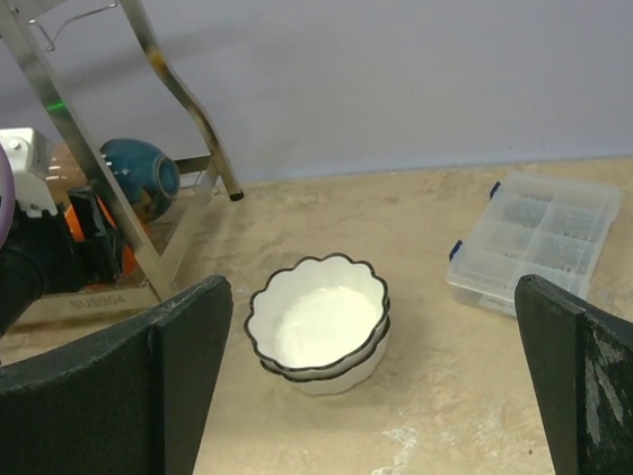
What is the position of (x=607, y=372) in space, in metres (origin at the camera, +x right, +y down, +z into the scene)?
(0.054, 0.025, 0.085)

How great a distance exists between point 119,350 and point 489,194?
61.8cm

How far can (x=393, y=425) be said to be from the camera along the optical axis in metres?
0.433

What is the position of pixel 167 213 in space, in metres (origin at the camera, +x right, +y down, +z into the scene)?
(-0.203, -0.033, 0.710)

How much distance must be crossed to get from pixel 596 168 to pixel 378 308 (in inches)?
15.28

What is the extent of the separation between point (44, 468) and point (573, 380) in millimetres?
98

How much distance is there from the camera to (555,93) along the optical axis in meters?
0.632

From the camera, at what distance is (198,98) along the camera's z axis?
30.76 inches

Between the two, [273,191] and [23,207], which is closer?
[23,207]

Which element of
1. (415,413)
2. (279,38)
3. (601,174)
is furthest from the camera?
(279,38)

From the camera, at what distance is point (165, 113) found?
82.1 centimetres

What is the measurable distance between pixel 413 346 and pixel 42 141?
15.24 inches

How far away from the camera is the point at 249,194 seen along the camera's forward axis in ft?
2.607

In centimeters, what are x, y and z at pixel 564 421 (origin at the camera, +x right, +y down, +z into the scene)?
(5.7, 4.3, 10.7)

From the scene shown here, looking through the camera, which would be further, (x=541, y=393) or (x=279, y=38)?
(x=279, y=38)

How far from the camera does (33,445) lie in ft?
0.230

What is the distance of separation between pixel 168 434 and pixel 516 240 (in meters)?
0.476

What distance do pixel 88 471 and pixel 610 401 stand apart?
0.090m

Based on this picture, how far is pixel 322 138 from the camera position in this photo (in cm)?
77.3

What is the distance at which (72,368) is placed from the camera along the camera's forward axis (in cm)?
8.3

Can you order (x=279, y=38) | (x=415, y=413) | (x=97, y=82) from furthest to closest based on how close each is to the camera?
(x=97, y=82)
(x=279, y=38)
(x=415, y=413)

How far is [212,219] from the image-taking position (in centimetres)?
76.7
